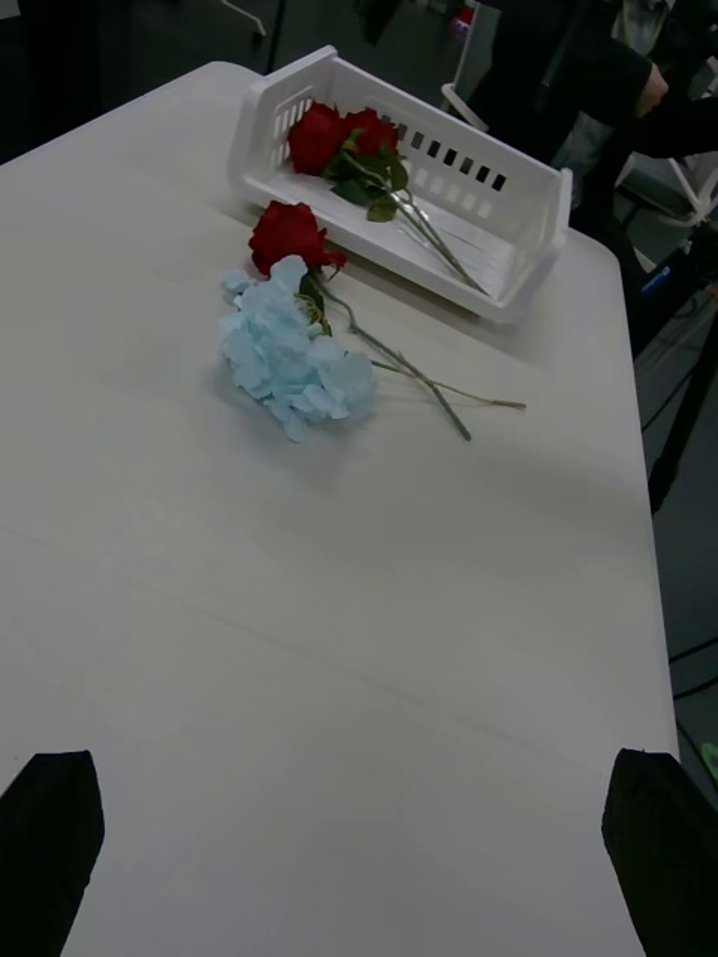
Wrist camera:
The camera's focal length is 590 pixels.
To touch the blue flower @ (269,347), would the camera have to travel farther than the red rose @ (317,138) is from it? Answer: no
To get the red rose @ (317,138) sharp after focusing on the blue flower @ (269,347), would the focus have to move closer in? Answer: no
